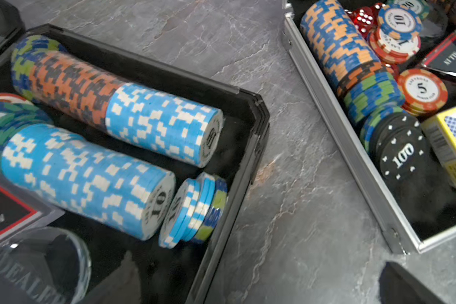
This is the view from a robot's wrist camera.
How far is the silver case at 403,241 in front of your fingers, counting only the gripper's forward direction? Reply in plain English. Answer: 1.9 in from the fingertips.
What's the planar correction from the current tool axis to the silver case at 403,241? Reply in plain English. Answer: It's 3.8 in to the right and 1.4 in down.
